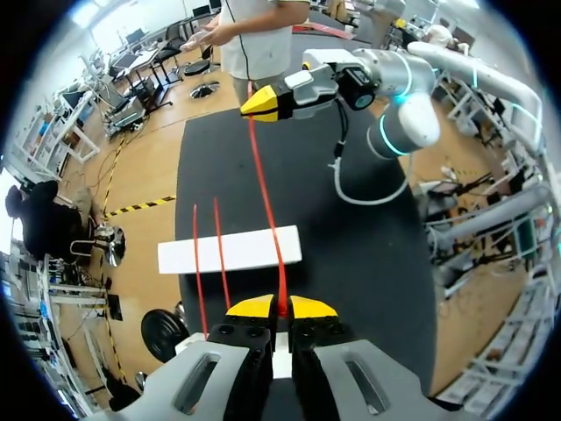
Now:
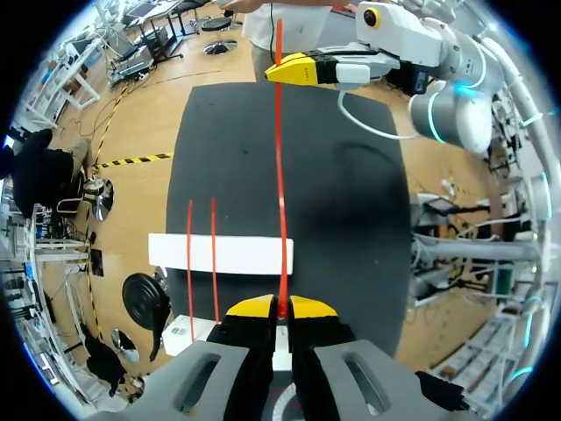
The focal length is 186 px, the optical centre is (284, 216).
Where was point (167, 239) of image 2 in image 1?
[176, 245]
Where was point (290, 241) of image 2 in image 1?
[294, 228]
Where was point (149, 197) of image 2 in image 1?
[160, 239]
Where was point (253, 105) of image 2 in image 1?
[242, 126]
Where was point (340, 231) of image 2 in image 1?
[345, 220]
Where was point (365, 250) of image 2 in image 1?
[375, 235]
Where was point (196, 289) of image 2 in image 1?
[209, 302]
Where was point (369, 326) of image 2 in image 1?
[400, 315]
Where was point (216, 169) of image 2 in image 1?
[217, 186]
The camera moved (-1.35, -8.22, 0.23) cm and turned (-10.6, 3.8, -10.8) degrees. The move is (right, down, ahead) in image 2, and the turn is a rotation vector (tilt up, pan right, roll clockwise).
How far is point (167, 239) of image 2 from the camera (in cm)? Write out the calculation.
Match in image 1: (176, 245)
Lens distortion: too large to triangulate
Estimated depth ~ 29.2 cm
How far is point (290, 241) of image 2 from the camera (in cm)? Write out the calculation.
Match in image 1: (294, 228)
Lens distortion: small
With the camera's turn undone = (294, 228) rotated by (10.6, -3.8, 10.8) degrees = (283, 194)
Parallax in y = 194 - 241 = -47 px
Pixels from centre = 194 - 216 = -22 px
Depth = (focal length * move down - pixels from centre * move ahead) / parallax = (186 * (-8.22) - (-22) * 0.23) / (-47) = (-1528.92 - (-5.06)) / (-47) = -1523.86 / (-47) = 32.4 cm
